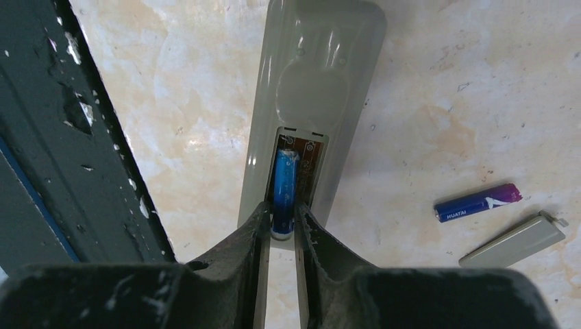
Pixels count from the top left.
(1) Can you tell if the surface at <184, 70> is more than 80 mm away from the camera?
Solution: yes
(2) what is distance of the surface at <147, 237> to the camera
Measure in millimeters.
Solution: I'd say 193 mm.
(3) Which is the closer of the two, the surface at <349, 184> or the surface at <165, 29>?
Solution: The closer one is the surface at <165, 29>.
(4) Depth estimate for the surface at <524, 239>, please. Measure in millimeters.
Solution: Approximately 176 mm.
